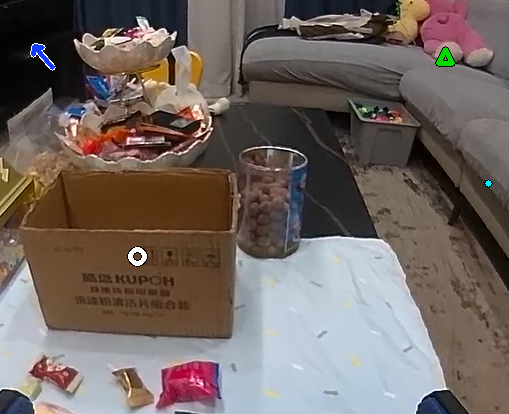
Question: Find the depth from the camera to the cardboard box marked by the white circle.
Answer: 0.5 m

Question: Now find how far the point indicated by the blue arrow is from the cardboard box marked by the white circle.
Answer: 2.1 m

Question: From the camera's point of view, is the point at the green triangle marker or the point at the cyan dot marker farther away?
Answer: the point at the green triangle marker

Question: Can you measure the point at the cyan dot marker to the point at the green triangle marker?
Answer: 1.3 m

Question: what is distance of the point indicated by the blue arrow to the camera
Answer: 2.1 m

